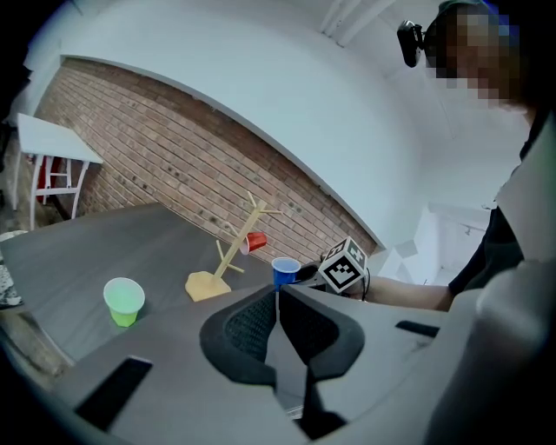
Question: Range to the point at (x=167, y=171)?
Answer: 65.6 centimetres

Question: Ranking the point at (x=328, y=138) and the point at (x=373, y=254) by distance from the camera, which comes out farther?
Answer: the point at (x=373, y=254)

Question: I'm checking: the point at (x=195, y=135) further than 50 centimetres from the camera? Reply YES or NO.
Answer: YES

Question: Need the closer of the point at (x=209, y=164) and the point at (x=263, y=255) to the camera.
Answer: the point at (x=209, y=164)

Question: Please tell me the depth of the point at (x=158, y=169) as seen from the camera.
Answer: 63.5 centimetres

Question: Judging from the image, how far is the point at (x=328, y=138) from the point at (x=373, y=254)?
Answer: 132.8 centimetres

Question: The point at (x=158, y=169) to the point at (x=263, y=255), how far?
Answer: 92.4 centimetres

